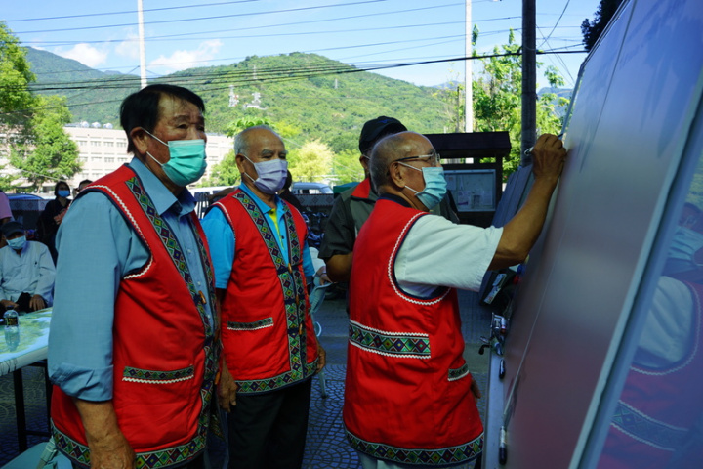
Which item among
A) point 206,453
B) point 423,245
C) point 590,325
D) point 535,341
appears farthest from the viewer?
point 206,453

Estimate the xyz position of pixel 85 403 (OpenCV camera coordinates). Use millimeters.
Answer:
(-731, 463, 1570)

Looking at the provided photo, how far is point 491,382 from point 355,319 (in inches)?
22.7

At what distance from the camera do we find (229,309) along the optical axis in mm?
2629

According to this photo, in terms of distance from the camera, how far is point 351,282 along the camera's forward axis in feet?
6.55

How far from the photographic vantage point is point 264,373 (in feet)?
8.38

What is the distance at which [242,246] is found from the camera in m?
2.61

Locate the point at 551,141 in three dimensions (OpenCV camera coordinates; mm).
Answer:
(558, -261, 1598)

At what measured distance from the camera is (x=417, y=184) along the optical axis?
1.93m

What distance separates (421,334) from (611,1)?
28.2 feet

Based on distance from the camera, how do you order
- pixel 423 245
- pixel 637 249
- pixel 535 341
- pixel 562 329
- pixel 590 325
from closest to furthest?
pixel 637 249 < pixel 590 325 < pixel 562 329 < pixel 535 341 < pixel 423 245

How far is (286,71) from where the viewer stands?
25.7m

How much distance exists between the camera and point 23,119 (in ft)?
164

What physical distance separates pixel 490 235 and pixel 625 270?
3.00ft

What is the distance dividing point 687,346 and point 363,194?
2399mm

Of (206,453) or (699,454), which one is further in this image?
(206,453)

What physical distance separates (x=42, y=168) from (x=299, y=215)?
68385mm

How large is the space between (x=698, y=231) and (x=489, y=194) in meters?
8.70

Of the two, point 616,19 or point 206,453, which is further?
point 206,453

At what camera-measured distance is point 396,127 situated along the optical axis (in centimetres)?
325

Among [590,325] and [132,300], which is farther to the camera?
[132,300]

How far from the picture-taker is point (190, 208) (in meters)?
1.98

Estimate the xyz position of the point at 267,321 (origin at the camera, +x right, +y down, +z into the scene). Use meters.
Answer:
(-0.38, 0.40, 2.59)
